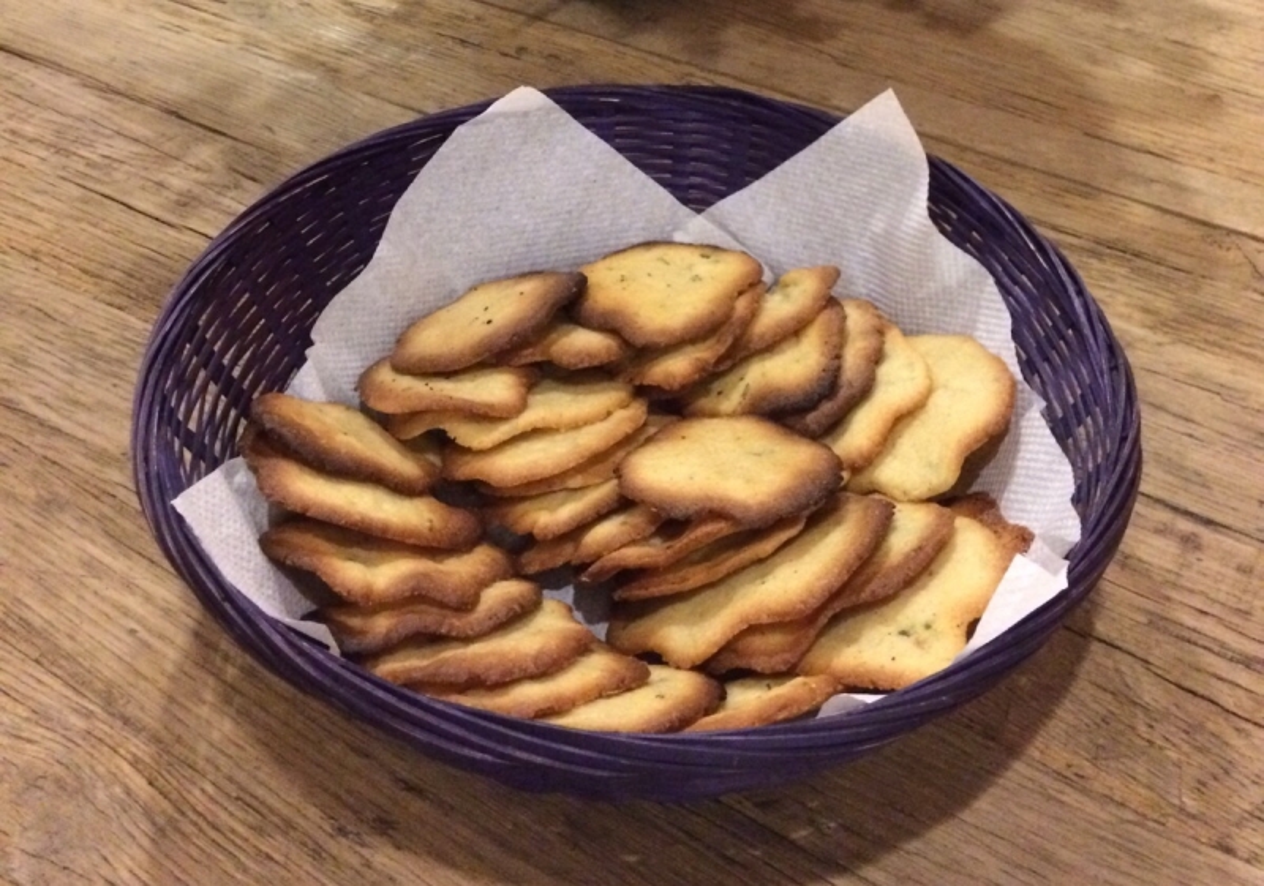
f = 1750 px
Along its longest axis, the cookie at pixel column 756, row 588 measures seven centimetres.
